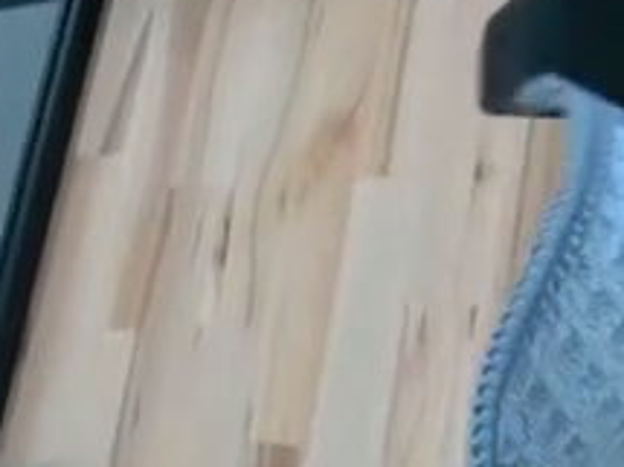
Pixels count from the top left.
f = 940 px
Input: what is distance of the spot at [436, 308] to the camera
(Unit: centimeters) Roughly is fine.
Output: 47 cm
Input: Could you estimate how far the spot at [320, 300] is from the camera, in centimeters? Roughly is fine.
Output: 51 cm
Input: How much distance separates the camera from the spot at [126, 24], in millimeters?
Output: 667 mm
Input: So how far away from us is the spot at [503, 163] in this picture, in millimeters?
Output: 478 mm
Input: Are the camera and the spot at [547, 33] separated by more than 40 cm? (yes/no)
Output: No
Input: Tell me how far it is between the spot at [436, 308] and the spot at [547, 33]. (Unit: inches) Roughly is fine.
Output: 11 in
